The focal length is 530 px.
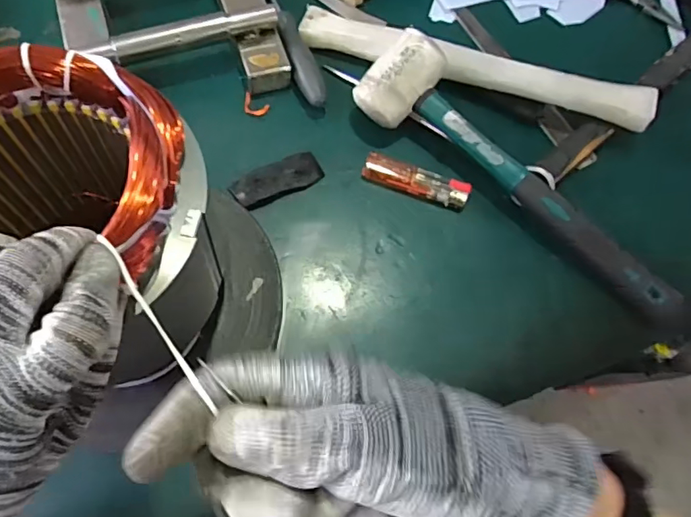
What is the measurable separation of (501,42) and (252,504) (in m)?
0.452

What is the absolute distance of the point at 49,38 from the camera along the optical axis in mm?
455

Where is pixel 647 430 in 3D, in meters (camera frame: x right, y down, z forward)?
(0.569, 0.323, 1.060)

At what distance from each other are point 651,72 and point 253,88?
1.120 ft

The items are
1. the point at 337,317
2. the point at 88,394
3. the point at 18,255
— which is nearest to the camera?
the point at 18,255

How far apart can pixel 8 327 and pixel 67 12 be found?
378 mm

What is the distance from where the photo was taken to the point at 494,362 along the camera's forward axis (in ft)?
1.296

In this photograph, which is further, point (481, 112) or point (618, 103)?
point (481, 112)

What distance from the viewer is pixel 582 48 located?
480mm

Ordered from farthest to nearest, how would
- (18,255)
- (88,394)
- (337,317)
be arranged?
(337,317) → (88,394) → (18,255)

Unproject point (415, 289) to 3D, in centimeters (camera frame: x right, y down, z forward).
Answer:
(5.2, 2.2, 40.2)

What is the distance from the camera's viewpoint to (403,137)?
448mm

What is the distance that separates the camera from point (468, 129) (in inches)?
16.22

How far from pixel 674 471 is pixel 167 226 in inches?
45.16

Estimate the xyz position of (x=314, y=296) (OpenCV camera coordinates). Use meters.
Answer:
(-0.024, 0.027, 0.394)

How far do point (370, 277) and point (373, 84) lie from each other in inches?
5.95

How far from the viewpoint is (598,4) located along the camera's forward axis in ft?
1.660

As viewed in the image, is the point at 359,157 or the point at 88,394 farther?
the point at 359,157

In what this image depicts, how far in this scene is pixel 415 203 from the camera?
431 mm

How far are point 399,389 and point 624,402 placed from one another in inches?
41.36

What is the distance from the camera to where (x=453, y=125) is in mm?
415

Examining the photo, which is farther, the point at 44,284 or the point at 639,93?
the point at 639,93

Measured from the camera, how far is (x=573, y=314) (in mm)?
403
